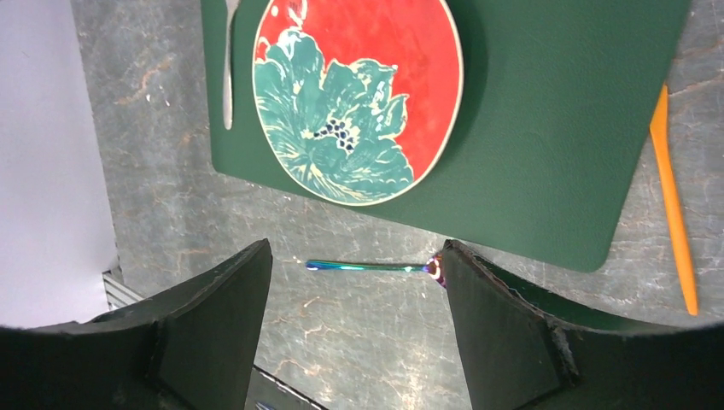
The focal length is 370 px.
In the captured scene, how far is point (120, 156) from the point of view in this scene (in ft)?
2.034

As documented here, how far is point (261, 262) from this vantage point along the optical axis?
13.2 centimetres

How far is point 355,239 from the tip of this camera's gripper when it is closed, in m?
0.248

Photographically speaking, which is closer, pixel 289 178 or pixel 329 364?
pixel 289 178

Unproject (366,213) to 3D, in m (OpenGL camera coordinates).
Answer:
(0.007, -0.008, -0.377)

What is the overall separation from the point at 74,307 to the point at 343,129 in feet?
2.498

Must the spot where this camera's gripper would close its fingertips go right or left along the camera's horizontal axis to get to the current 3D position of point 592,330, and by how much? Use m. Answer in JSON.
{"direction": "right", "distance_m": 0.038}

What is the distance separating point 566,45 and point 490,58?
0.051 meters

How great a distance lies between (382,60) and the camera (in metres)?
0.315

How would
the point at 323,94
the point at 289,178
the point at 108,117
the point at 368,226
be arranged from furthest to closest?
the point at 108,117 → the point at 289,178 → the point at 368,226 → the point at 323,94

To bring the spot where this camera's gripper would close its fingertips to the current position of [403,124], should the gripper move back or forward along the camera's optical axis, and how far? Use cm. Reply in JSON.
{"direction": "forward", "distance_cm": 16.9}

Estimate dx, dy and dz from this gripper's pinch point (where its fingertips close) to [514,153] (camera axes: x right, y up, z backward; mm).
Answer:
(123, 59, -141)

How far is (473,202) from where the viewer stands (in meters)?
0.318

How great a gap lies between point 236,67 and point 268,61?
0.255ft

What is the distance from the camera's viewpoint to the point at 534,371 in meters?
0.071

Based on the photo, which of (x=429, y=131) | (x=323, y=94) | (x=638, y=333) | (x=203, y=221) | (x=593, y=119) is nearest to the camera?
(x=638, y=333)

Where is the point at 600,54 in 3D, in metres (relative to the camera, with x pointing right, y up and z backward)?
(0.162, 0.102, -0.245)

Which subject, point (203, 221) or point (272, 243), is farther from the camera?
point (203, 221)

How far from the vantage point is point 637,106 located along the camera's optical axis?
0.242 meters

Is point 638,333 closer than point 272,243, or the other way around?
point 638,333

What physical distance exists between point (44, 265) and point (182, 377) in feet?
2.769

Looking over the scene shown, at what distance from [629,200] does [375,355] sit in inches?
11.76

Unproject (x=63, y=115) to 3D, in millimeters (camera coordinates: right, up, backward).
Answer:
(-535, 164, -660)

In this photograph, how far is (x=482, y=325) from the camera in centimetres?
10.1

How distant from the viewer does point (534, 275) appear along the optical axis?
30.7cm

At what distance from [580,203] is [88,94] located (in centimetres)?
74.5

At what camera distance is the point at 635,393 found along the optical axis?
0.164 ft
